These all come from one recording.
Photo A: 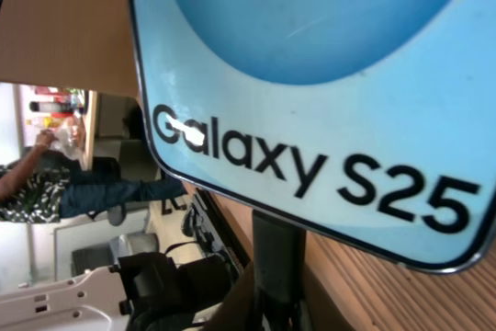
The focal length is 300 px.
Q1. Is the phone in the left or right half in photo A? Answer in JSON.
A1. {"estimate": "right"}

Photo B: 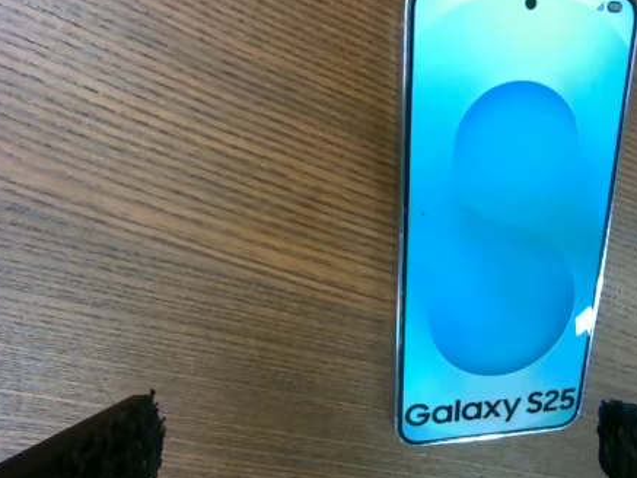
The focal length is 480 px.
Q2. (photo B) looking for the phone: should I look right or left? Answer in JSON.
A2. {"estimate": "right"}

